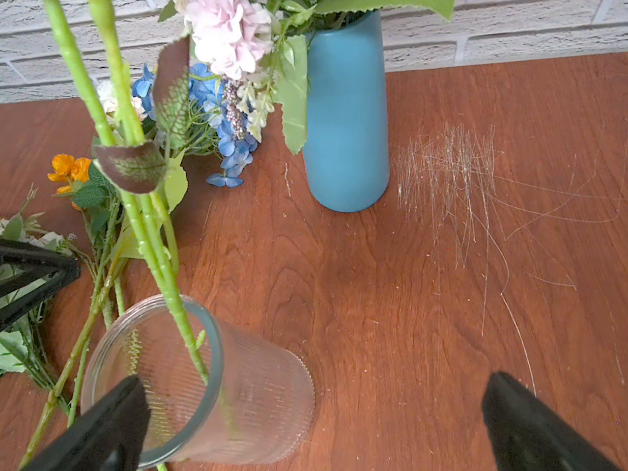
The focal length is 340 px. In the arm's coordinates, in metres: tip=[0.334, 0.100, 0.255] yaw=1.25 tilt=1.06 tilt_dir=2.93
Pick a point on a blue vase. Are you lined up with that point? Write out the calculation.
Blue vase: at (346, 148)
Where the gripper would land if lowered vertically: (365, 422)
Gap right in the picture ≈ 0.007 m, after correcting for the viewing angle (in raw pixels, the point is left of the landing spot)
Gap up in the picture ≈ 0.200 m
Picture right, in the arm's axes = (cos(yaw), sin(yaw)) = (cos(1.25), sin(1.25)) = (0.315, 0.949)
Picture up, in the arm's axes = (-sin(yaw), cos(yaw)) = (-0.949, 0.315)
Move = gap right * picture right + gap up * picture up = 0.007 * (0.315, 0.949) + 0.200 * (-0.949, 0.315) = (-0.188, 0.070) m
Target = tip + move = (0.334, 0.100) + (-0.188, 0.070) = (0.146, 0.170) m
Length of the move = sqrt((-0.188)^2 + 0.070^2) = 0.201 m
Lined up (within 0.02 m)? 0.201 >= 0.02, so no
